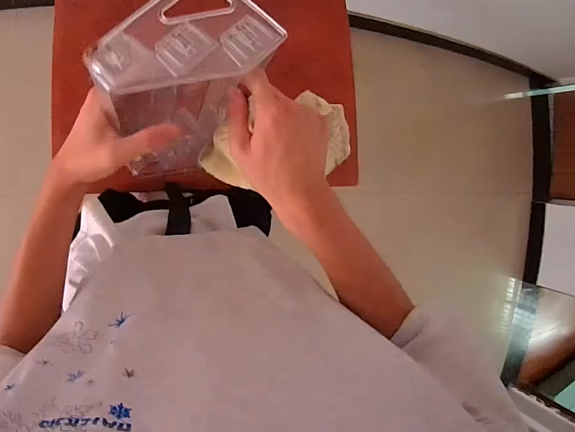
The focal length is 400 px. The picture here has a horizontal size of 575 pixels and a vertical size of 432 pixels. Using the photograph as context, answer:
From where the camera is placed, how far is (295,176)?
360 mm

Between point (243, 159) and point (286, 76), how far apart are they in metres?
0.556

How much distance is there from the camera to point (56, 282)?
360mm

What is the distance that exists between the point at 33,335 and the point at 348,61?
87.3 cm

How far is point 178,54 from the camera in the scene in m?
0.240

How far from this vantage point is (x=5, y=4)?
103.2 cm

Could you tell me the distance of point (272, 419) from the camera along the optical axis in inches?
9.45

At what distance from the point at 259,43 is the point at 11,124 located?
6.694 feet

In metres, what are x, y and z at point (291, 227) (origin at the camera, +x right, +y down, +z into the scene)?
(0.004, 0.011, 0.385)

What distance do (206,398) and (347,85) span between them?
81.9cm

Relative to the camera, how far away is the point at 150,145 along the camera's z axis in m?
0.313

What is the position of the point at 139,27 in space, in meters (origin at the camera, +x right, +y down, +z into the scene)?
(-0.095, -0.129, 0.233)

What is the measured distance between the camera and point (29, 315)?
1.098ft

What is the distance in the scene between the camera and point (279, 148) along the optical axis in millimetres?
352

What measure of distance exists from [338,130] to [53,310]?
0.378 metres

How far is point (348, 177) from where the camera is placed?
0.953m

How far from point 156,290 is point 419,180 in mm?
1863

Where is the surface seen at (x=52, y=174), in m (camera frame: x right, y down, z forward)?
(-0.220, -0.038, 0.326)
